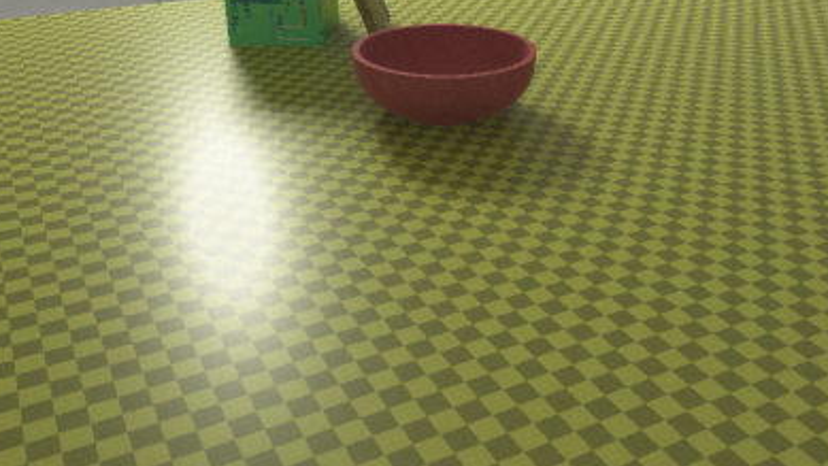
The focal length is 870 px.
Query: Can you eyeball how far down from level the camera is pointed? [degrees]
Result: 29 deg
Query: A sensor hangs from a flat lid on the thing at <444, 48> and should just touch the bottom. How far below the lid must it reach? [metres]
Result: 0.03 m
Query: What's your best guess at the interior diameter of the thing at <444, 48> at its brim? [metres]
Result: 0.09 m
